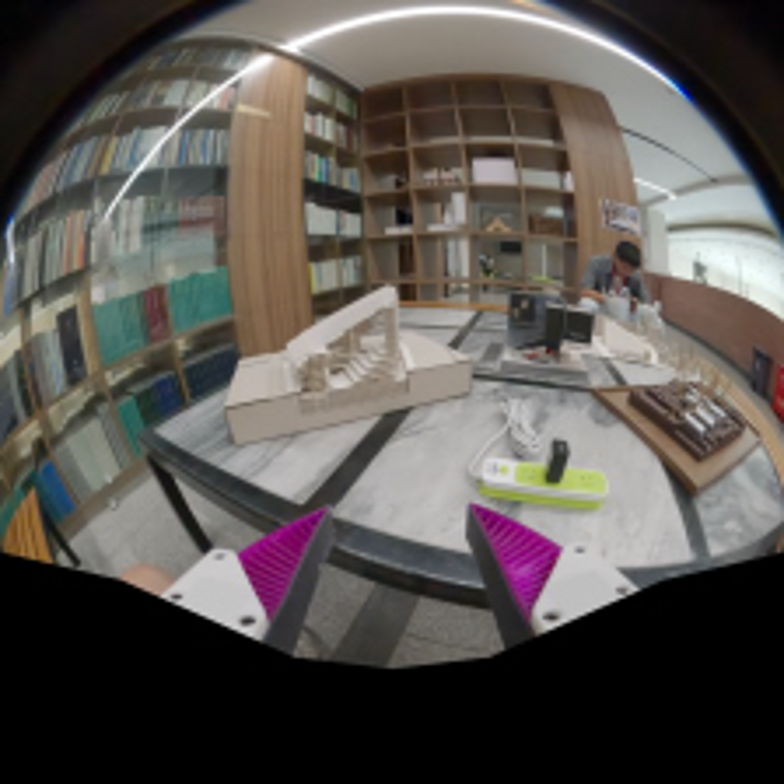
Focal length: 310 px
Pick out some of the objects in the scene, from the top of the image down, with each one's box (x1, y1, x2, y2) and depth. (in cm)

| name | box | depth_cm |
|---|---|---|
| wooden bookshelf | [304, 70, 368, 315] | 265.4 |
| white architectural model | [224, 287, 472, 444] | 66.7 |
| book | [144, 287, 168, 343] | 112.4 |
| white architectural model | [592, 315, 658, 364] | 107.6 |
| white coiled cable | [469, 399, 542, 480] | 47.7 |
| black plug adapter | [546, 438, 570, 483] | 35.6 |
| green white power strip | [480, 458, 609, 508] | 39.9 |

